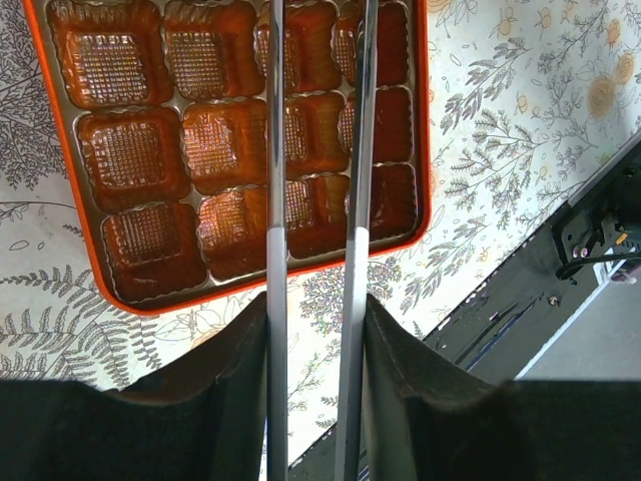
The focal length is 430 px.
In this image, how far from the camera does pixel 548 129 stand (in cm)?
38.0

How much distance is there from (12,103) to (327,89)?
0.15 metres

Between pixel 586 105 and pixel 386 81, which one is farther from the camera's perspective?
pixel 586 105

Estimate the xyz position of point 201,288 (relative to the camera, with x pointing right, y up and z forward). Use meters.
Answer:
(-0.058, -0.023, 0.210)

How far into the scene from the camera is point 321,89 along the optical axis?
0.761 ft

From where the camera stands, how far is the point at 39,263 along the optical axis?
22.4cm

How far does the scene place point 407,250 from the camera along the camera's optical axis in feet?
1.10

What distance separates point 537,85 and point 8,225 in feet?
1.28

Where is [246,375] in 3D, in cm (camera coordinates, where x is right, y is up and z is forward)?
(-1.7, -3.0, 9.6)

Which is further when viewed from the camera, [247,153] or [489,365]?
[489,365]

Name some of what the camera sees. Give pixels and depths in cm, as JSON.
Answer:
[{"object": "glossy orange plastic tray", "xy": [129, 150], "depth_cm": 18.8}]

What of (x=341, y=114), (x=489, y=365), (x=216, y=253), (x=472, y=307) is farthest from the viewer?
(x=489, y=365)

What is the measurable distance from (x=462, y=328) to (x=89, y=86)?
334 millimetres

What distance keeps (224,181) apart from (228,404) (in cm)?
14.5

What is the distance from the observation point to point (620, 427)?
3.1cm

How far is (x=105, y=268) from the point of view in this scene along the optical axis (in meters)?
0.19

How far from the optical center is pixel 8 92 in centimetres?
20.4

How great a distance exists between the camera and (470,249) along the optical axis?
1.201ft
